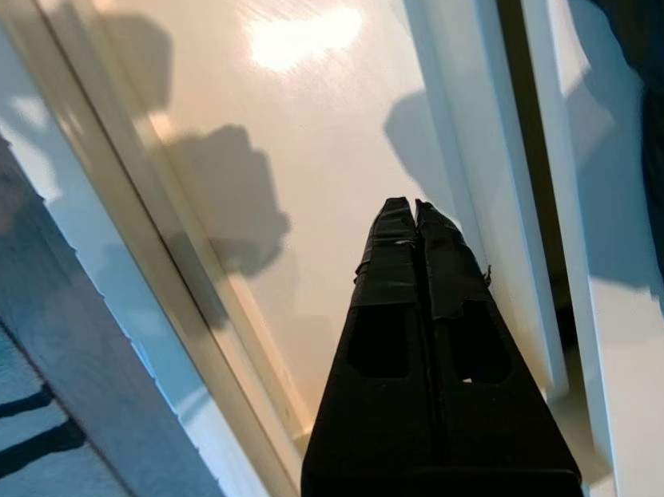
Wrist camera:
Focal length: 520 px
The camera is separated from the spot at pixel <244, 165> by 33.1 centimetres.
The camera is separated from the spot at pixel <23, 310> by 61.7 centimetres.
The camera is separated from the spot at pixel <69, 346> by 64.5 centimetres.
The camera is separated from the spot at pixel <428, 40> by 32.8 centimetres.
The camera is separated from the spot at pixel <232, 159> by 32.8 centimetres.
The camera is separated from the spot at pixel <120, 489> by 72.7 centimetres.
